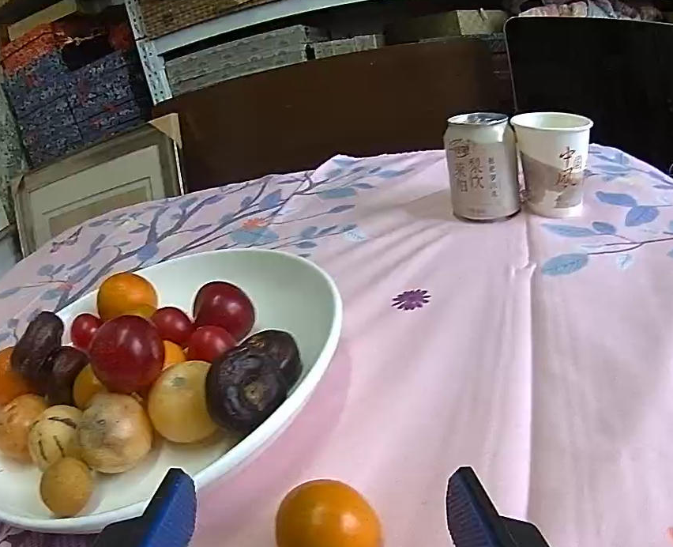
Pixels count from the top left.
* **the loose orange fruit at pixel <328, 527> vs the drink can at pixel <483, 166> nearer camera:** the loose orange fruit
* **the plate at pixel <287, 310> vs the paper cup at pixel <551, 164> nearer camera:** the plate
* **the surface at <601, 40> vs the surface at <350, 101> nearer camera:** the surface at <601, 40>
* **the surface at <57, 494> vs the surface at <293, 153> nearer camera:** the surface at <57, 494>
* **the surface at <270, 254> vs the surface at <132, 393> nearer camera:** the surface at <132, 393>
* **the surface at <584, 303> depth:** 27 cm
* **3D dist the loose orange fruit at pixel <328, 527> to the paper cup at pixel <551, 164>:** 34 cm
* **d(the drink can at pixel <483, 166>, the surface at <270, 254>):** 20 cm
